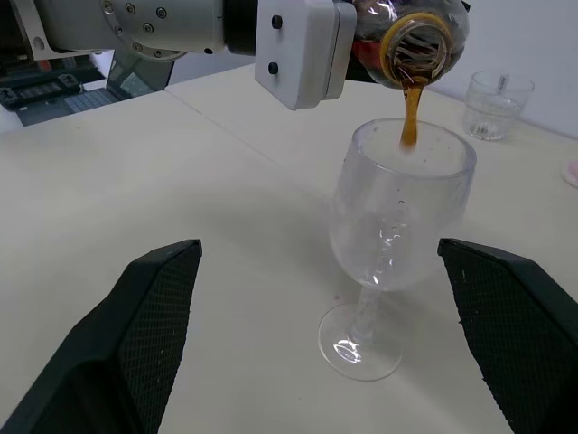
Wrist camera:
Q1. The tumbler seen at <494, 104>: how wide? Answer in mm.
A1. 81 millimetres or so.

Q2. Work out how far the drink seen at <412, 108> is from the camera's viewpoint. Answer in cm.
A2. 17.5 centimetres, roughly.

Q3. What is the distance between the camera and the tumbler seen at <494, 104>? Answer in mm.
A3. 521 millimetres from the camera.

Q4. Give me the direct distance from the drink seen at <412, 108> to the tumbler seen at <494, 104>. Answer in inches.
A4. About 17.3 inches apart.

